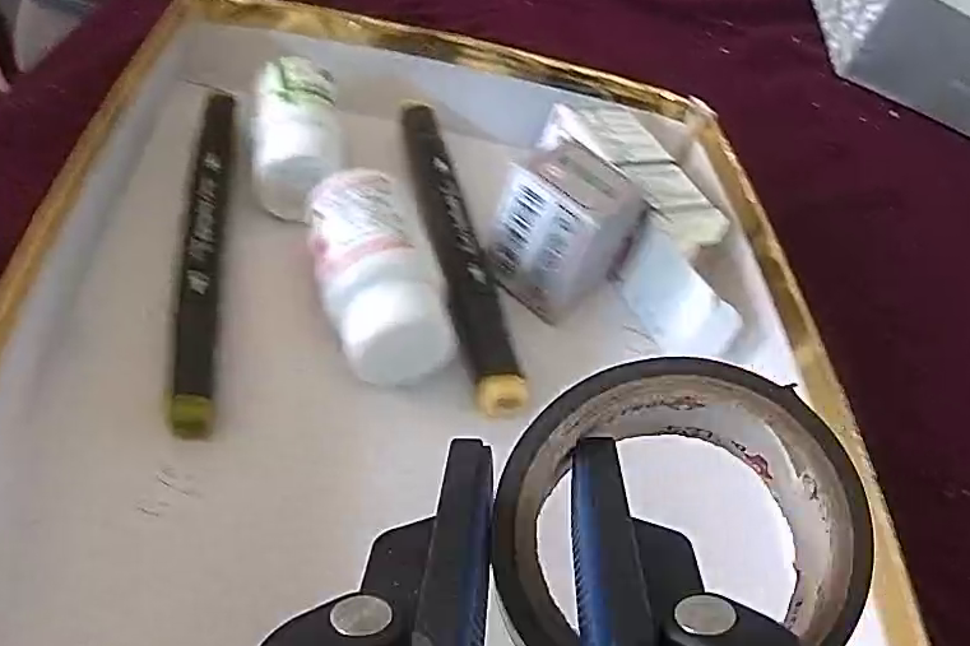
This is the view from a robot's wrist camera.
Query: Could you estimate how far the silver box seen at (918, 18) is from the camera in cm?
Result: ~48.8 cm
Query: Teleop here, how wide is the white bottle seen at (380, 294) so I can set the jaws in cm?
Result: ~3.2 cm
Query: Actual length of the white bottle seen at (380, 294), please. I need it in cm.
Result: ~6.6 cm
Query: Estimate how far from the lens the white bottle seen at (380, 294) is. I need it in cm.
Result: ~21.0 cm
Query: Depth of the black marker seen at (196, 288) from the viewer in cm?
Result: ~20.6 cm
